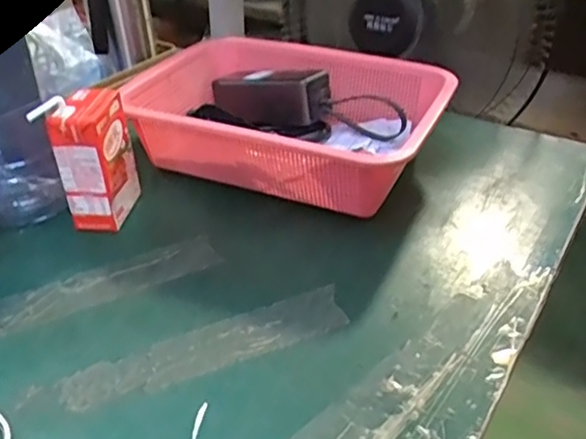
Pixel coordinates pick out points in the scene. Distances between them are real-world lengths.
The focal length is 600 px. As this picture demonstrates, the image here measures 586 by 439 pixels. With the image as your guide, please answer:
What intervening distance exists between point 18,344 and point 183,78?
0.35 metres

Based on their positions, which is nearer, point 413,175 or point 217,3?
point 413,175

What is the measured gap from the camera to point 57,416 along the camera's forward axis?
14.77 inches

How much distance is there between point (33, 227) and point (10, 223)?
20mm

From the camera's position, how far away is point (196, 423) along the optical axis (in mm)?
369

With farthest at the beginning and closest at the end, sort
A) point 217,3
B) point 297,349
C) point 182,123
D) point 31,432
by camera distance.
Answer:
point 217,3, point 182,123, point 297,349, point 31,432

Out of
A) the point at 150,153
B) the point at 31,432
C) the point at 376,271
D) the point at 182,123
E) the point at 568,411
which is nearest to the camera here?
the point at 31,432

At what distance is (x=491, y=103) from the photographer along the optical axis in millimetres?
748

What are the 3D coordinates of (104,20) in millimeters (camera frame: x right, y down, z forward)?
(-209, -221, 671)

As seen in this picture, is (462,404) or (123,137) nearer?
(462,404)

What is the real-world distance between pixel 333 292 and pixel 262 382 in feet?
0.34

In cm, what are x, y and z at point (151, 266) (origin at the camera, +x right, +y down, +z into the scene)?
(-11.4, 3.8, 48.7)

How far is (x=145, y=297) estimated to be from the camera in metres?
0.46

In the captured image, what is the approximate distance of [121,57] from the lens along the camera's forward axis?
0.72m

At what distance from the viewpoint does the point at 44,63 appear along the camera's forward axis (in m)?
0.67

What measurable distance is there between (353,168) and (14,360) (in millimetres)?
284

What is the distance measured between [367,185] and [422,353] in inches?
5.87

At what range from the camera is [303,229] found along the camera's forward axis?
52.8 cm

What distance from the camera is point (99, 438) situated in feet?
1.19

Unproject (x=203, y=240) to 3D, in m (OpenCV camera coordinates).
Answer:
(-0.077, 0.018, 0.519)

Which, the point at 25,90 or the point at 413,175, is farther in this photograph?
the point at 413,175

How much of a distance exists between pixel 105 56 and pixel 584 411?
1131mm

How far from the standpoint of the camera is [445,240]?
0.51 meters
